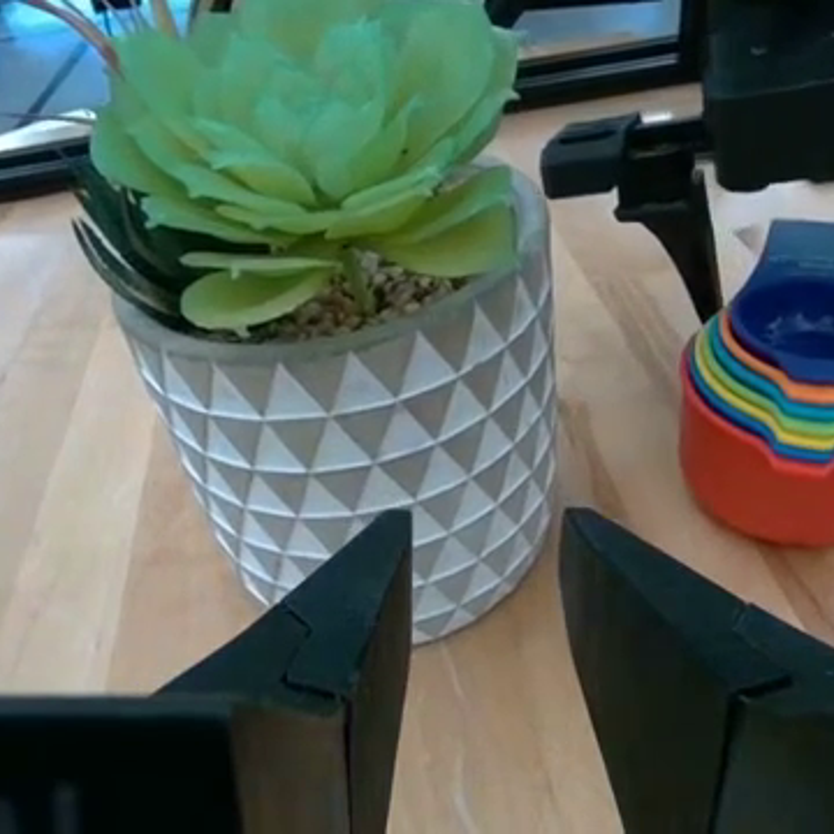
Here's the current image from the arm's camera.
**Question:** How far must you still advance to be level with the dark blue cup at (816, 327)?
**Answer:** Around 140 millimetres

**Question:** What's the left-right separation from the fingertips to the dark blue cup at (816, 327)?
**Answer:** 116 millimetres to the right

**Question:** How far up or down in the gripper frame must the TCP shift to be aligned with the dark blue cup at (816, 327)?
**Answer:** 3 millimetres up

